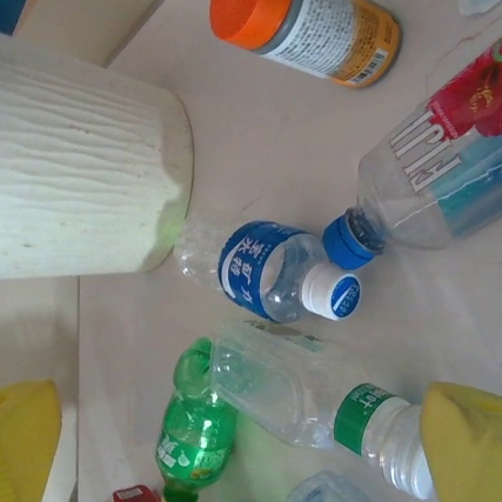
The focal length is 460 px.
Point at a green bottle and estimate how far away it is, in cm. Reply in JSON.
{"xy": [198, 432], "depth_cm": 35.5}
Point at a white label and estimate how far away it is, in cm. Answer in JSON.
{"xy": [315, 48], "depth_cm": 25.4}
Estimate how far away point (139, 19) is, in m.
0.638
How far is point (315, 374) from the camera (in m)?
0.262
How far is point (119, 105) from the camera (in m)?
0.436
